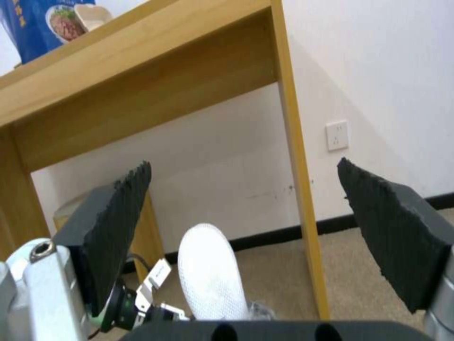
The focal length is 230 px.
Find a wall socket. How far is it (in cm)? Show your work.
Pixel: (336, 129)
Endpoints: (327, 136), (348, 134)
Size in the image = √((348 - 327)² + (136 - 134)²) = 21 px
Physical size ≈ 9.0 cm
Depth = focal length × physical size / size in the image = 230 × 9.0 / 21 = 98.6 cm
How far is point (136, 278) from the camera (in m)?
1.26
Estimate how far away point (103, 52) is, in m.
0.66
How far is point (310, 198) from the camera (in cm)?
59.8
